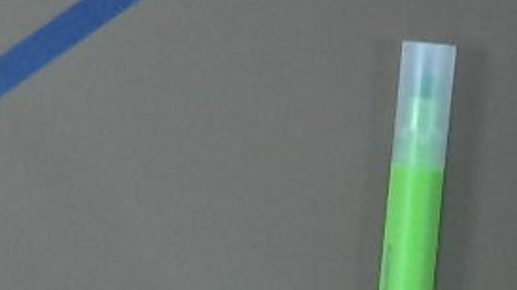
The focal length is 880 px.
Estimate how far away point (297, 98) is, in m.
0.258
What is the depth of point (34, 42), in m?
0.258
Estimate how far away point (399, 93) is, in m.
0.249
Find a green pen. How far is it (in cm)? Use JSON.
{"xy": [427, 64], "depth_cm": 24.6}
